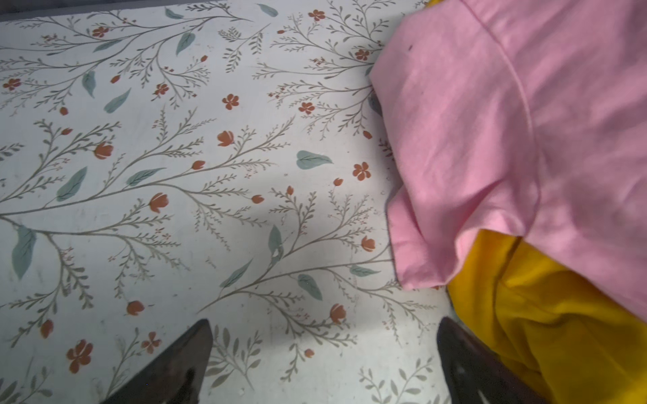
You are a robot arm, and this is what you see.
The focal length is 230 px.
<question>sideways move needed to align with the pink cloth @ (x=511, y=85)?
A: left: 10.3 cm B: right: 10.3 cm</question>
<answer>B</answer>
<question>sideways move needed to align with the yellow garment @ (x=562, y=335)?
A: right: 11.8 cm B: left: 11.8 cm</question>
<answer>A</answer>
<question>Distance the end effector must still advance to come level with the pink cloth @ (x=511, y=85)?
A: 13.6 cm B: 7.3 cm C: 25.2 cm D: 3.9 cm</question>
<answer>B</answer>
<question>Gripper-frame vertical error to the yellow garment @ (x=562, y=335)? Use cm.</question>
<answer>Down: 1.7 cm</answer>
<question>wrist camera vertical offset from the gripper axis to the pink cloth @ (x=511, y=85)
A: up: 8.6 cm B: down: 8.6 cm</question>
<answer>A</answer>
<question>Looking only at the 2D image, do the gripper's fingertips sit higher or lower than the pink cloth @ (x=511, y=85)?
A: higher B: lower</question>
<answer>B</answer>
